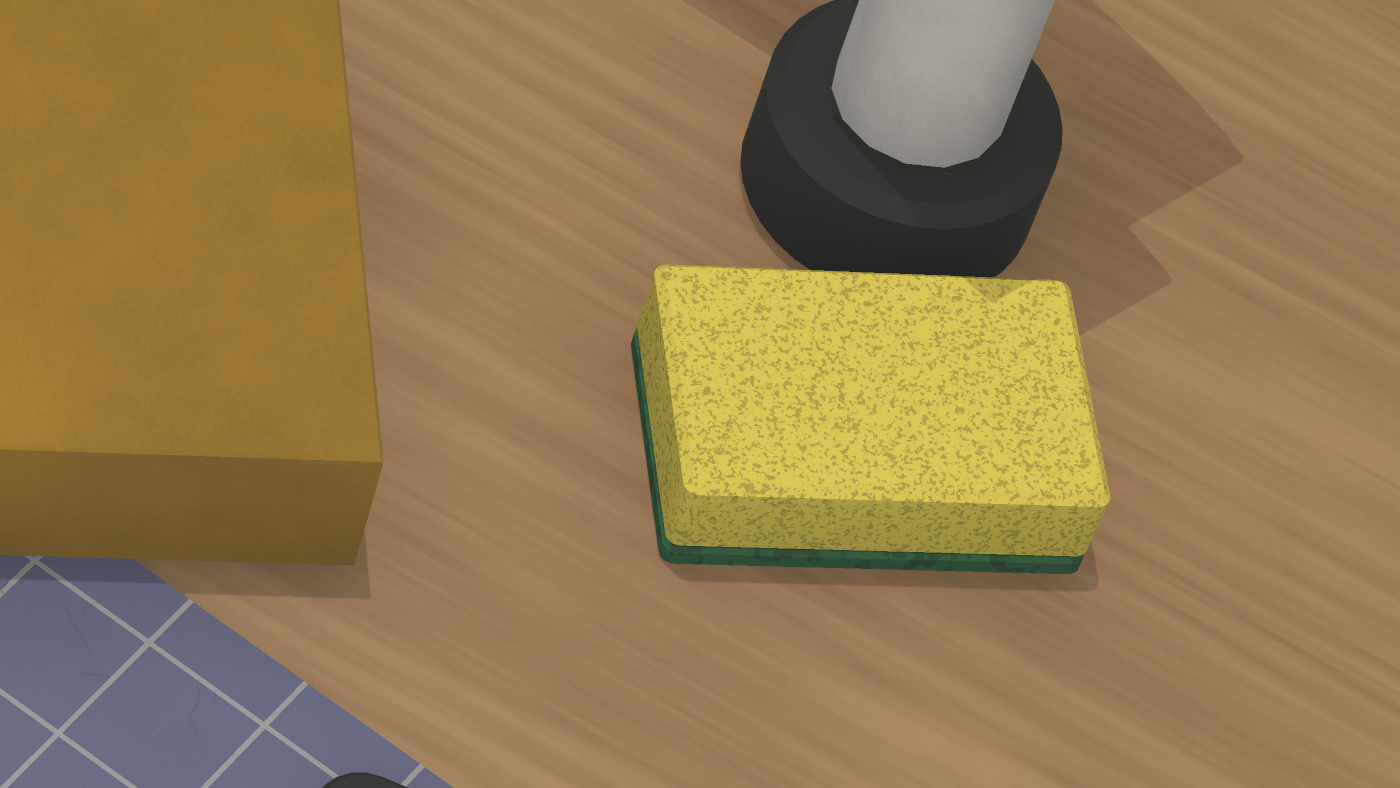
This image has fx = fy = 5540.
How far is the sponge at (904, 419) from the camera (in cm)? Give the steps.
Real size ≈ 10.1 cm
Edges: (640, 413), (1096, 425)
Size in the image = √((1096 − 640)² + (425 − 413)²) = 456 px
Distance from the camera = focal length × real size / size in the image = 5540 × 10.1 / 456 = 122.7 cm
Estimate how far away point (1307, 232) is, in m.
1.316
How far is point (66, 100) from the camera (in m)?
1.204
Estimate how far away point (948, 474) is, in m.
1.211
